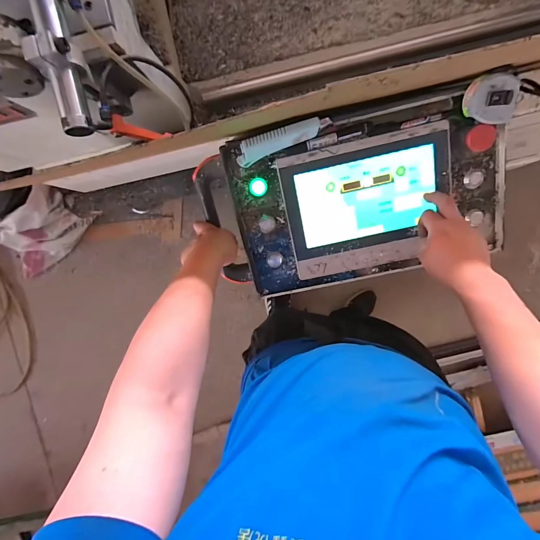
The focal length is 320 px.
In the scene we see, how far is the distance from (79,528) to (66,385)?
5.424ft

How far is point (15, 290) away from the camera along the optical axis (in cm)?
153.1

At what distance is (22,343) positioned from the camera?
1591 mm

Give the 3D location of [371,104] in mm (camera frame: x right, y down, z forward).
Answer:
(153, -249, 481)

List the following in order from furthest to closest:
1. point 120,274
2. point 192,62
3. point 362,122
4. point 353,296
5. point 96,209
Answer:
point 120,274 → point 353,296 → point 96,209 → point 192,62 → point 362,122

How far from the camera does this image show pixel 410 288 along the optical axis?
134.4cm

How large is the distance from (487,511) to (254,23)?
1.128 metres

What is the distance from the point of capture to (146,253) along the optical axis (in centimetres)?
154.2

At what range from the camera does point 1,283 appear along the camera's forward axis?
1496 millimetres

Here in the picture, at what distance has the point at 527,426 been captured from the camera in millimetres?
348

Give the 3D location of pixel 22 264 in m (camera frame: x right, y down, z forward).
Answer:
(-1.116, -0.025, 1.445)

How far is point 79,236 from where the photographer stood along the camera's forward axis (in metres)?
1.410

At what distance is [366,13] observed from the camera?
88.6cm

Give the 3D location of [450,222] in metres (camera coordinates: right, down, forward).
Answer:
(0.253, -0.067, 0.450)

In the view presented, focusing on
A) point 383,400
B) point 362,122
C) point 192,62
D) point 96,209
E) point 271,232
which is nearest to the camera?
point 383,400

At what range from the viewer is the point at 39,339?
1.510 metres

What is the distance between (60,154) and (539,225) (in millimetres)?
1757

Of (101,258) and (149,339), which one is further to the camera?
(101,258)

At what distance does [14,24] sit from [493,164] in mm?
729

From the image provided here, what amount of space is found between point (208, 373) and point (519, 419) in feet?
4.015

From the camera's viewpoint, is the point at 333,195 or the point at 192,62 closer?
the point at 333,195

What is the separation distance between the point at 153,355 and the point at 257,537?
0.610 ft

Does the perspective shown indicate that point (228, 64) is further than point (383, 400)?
Yes
